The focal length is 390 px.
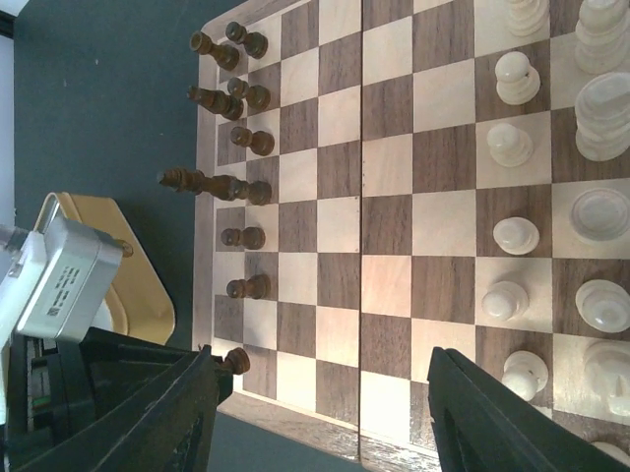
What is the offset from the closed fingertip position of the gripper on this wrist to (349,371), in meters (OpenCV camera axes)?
(0.018, 0.039, 0.112)

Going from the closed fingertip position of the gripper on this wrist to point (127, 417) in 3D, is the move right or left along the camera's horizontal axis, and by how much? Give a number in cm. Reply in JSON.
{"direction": "left", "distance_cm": 3.2}

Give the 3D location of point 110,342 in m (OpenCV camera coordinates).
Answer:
(-0.101, 0.053, 0.193)

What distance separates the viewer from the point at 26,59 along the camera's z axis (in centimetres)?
59.0

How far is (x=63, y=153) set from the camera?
49.3cm

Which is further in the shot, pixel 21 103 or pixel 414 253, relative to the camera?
pixel 21 103

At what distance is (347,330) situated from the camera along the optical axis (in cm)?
20.9

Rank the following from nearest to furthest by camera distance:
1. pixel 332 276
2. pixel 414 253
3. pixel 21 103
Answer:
pixel 414 253 → pixel 332 276 → pixel 21 103

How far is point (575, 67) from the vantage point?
15.3 cm

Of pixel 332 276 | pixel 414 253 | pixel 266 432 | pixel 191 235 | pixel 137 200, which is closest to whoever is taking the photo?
pixel 414 253

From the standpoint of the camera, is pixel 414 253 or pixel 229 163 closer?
pixel 414 253

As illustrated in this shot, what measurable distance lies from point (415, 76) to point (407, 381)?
0.15m

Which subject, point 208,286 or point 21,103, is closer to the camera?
point 208,286

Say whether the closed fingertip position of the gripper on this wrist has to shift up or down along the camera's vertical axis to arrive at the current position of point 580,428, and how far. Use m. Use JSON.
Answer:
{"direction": "down", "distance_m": 0.041}

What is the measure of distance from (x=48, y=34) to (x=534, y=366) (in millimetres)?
691

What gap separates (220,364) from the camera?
8.88 inches

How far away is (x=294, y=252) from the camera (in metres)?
0.23

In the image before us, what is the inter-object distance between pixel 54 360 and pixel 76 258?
5.6cm

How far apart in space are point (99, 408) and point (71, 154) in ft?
1.39

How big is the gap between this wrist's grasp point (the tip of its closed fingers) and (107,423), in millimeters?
50

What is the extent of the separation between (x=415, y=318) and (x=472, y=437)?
0.391 ft

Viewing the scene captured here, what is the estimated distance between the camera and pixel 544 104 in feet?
0.52

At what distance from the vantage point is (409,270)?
0.19m

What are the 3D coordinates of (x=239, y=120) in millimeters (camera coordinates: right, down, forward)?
(-49, -81, 266)

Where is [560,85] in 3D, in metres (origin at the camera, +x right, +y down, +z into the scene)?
(0.102, -0.062, 0.156)

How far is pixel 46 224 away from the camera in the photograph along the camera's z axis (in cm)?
39.9
